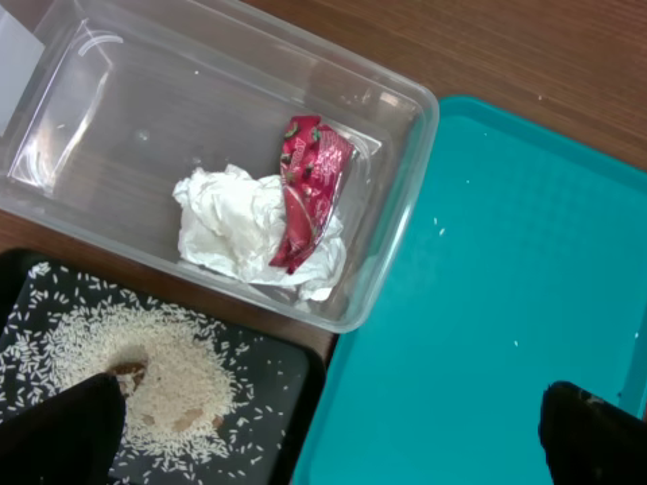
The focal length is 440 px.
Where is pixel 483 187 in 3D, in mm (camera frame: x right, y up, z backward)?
(153, 52, -416)

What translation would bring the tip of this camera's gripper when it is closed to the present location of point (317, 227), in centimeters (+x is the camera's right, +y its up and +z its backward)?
(-0.6, 4.6, -25.0)

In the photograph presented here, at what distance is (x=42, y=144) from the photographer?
366 millimetres

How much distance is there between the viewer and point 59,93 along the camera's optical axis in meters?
0.372

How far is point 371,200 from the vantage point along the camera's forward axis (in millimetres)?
401

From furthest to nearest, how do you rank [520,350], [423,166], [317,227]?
[520,350] > [317,227] > [423,166]

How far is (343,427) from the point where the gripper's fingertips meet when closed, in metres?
0.319

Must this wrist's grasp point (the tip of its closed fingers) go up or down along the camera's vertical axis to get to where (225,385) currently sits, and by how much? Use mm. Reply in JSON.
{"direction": "down", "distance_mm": 89}

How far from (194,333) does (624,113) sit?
0.479 m

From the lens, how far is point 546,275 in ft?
1.372

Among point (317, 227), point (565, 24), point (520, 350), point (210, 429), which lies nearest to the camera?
point (317, 227)

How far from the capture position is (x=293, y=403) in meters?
0.384

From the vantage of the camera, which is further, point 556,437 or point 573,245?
point 573,245

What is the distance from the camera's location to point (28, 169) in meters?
0.363

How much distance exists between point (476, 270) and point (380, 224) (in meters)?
0.111

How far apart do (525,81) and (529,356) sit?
272 mm

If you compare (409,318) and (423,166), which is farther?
(409,318)

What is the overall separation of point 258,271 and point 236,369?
3.80 inches

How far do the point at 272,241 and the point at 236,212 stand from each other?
36mm

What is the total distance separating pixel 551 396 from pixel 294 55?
0.302 metres

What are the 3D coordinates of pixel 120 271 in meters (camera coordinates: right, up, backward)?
(-0.172, -0.025, -0.375)

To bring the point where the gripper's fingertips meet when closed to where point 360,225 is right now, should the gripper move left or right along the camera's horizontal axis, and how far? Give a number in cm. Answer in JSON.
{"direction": "right", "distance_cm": 3.2}

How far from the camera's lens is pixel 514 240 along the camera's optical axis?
41.7cm

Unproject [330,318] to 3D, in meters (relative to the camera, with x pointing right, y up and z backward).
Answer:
(0.007, -0.065, -0.376)

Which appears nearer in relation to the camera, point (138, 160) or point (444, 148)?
point (138, 160)

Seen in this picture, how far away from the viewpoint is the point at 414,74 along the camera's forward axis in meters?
0.421

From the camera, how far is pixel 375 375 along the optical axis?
39.2 centimetres
